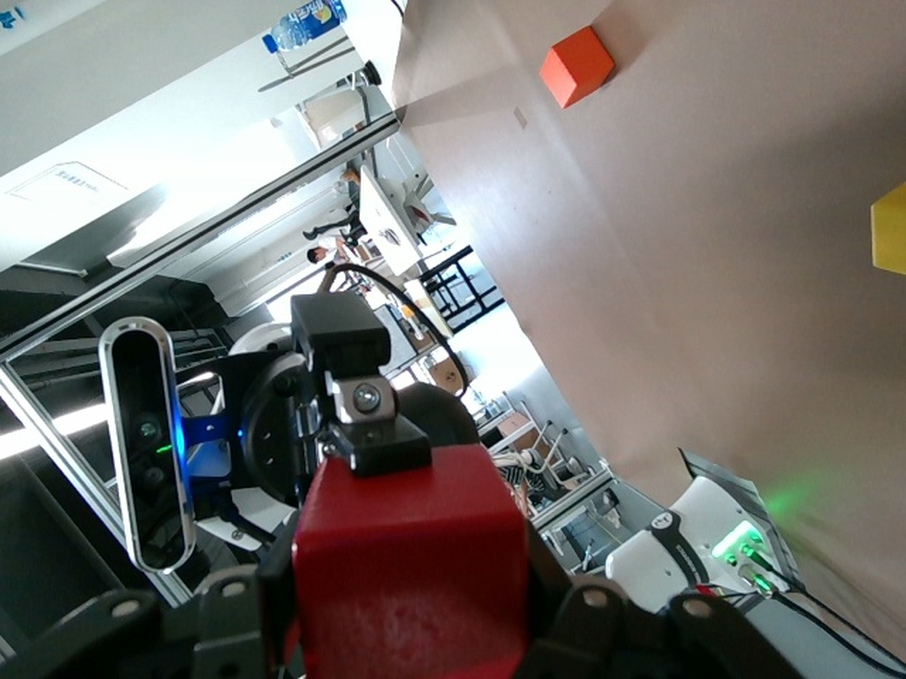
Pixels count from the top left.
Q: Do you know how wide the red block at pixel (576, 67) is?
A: 66 mm
